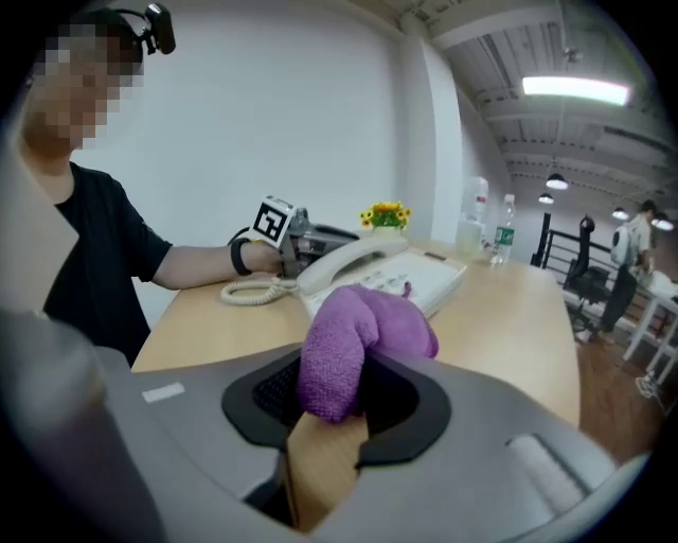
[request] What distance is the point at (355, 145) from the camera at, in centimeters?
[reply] Around 88.9 cm
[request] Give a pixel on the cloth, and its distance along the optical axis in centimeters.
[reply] (356, 338), 8.3 cm
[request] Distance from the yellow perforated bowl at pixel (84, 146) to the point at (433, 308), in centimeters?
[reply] Can't see any yellow perforated bowl
